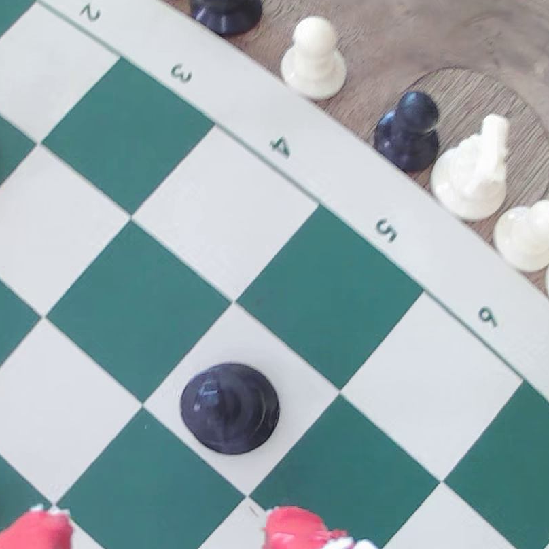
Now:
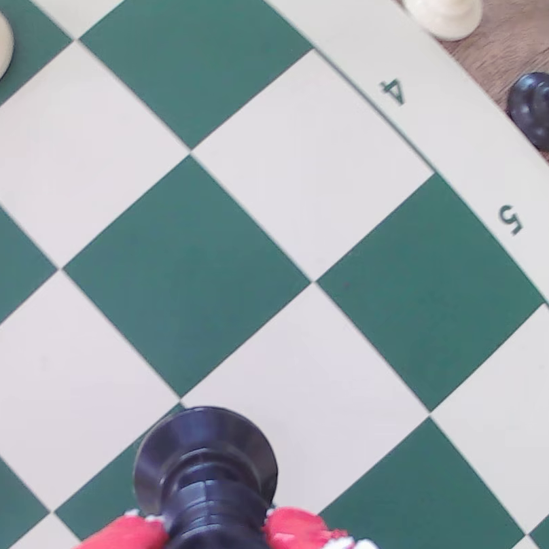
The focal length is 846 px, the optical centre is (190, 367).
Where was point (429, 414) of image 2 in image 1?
[339, 392]
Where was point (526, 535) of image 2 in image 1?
[441, 482]
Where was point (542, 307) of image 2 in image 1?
[423, 294]
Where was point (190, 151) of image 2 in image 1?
[131, 217]
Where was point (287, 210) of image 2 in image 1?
[207, 251]
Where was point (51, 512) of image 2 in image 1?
[55, 504]
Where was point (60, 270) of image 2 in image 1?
[43, 318]
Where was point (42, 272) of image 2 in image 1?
[30, 321]
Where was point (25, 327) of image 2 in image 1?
[22, 363]
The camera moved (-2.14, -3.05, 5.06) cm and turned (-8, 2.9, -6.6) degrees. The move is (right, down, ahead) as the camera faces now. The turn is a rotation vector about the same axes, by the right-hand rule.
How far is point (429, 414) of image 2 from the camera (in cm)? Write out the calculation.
Match in image 1: (339, 392)
Lens distortion: too large to triangulate
Estimated depth ≈ 17.3 cm
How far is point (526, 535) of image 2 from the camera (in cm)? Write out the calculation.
Match in image 1: (441, 482)
Lens distortion: too large to triangulate
Estimated depth ≈ 17.3 cm
